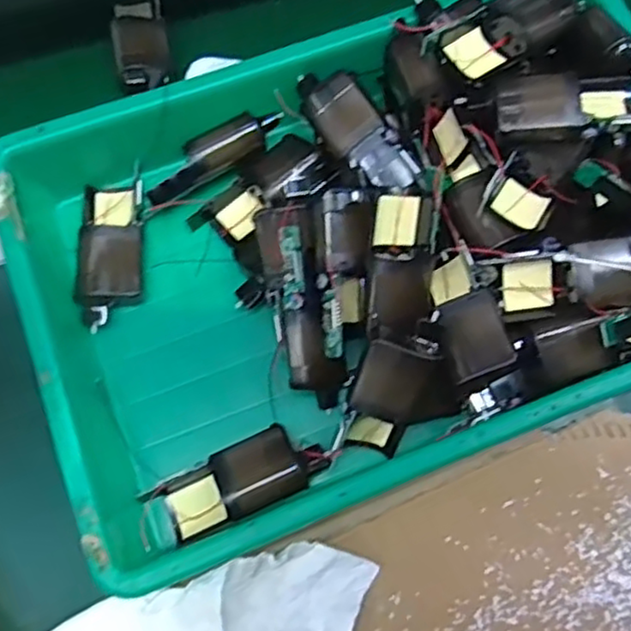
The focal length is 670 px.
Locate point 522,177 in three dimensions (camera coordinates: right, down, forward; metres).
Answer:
(0.109, -0.073, 0.347)

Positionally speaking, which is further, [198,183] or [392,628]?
[198,183]

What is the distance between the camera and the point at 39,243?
0.374m

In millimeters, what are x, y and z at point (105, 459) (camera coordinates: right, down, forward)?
(-106, 72, 346)

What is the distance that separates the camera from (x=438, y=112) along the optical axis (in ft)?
1.178

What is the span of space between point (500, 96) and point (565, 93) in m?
0.033

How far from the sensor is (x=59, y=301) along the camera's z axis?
371 millimetres

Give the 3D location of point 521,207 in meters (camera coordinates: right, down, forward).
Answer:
(0.112, -0.058, 0.357)

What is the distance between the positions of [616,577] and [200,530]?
222 mm

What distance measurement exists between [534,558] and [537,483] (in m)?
0.039

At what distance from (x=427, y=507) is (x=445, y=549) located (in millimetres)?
23

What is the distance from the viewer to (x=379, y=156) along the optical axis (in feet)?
1.205

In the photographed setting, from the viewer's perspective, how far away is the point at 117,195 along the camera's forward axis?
16.10 inches

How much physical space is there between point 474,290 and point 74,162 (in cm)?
25.5

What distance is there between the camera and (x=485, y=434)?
318 mm

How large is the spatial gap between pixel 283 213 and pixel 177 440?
0.496 ft

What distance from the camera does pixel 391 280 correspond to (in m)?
0.337

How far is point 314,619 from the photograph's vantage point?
13.46 inches

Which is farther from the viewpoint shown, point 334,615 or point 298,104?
point 298,104

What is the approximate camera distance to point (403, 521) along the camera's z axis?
0.361 metres
